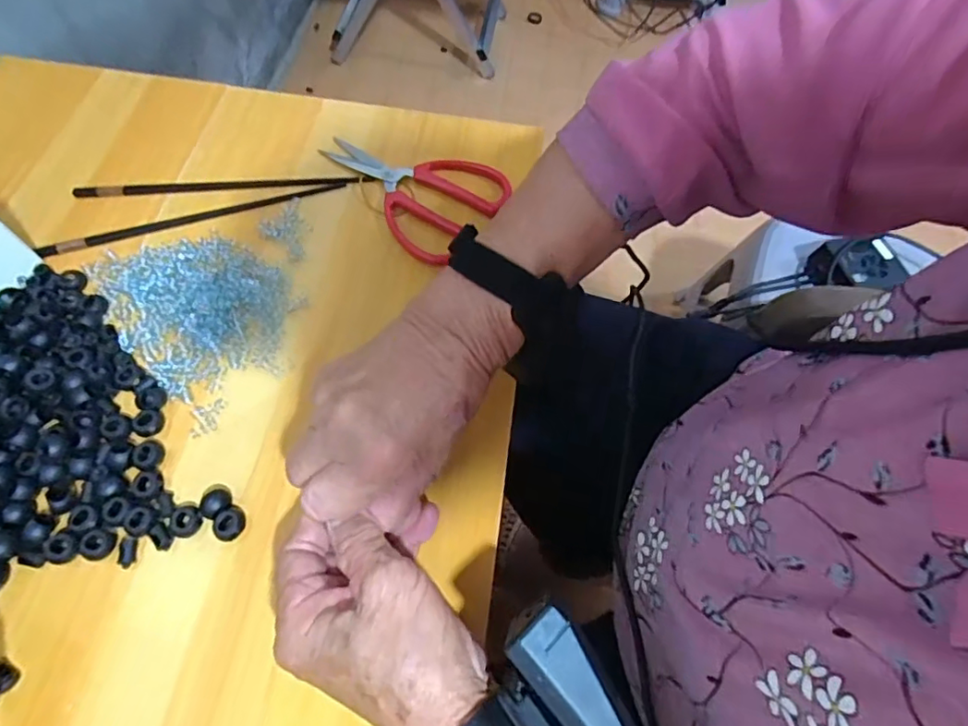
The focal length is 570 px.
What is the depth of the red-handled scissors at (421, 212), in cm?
47.9
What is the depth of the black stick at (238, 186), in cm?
47.5
